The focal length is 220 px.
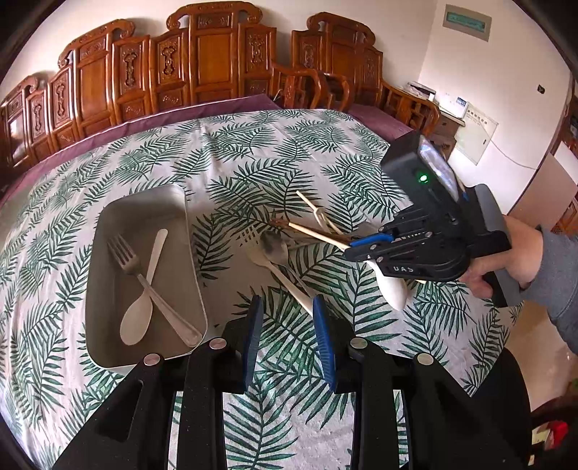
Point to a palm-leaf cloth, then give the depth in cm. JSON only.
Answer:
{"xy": [253, 152], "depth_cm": 41.7}

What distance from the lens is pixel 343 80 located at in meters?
0.691

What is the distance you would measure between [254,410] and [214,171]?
0.358 meters

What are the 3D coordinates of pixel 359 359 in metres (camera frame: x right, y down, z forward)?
(0.026, 0.041, 0.071)

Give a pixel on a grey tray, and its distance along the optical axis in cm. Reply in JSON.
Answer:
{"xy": [108, 210], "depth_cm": 21.6}

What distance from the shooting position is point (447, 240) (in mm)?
147

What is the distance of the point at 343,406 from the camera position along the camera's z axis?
0.547 feet

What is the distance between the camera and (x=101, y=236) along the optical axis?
0.199 m

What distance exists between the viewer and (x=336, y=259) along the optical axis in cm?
27.5

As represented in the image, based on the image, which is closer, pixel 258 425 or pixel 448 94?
pixel 258 425

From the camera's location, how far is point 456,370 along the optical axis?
187mm

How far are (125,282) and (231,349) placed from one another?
0.219 metres

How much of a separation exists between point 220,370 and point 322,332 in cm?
4.7

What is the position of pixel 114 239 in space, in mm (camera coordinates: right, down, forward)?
(-229, -9, 226)

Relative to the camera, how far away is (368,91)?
1.229 meters

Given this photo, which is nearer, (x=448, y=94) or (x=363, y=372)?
(x=363, y=372)

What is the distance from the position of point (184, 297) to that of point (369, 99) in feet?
5.519

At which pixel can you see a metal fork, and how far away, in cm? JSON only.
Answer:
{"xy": [145, 278], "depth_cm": 21.3}

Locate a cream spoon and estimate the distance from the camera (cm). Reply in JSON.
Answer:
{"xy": [139, 311], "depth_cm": 18.5}

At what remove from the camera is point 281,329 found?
0.697 feet

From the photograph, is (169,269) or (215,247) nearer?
(169,269)
